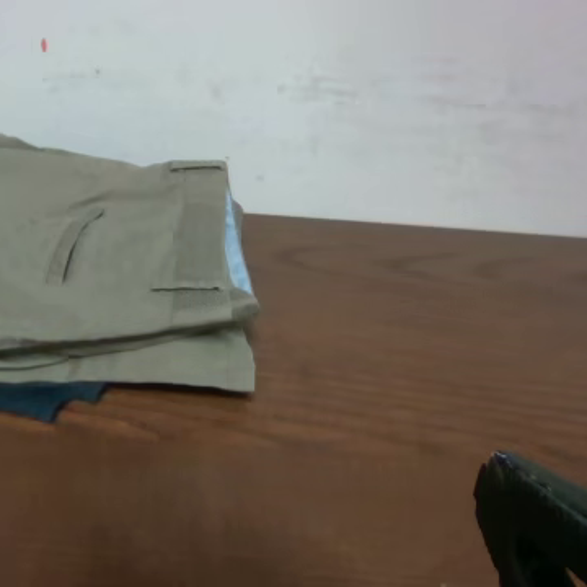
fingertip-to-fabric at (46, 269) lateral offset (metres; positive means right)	-0.119
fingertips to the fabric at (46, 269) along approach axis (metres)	0.247
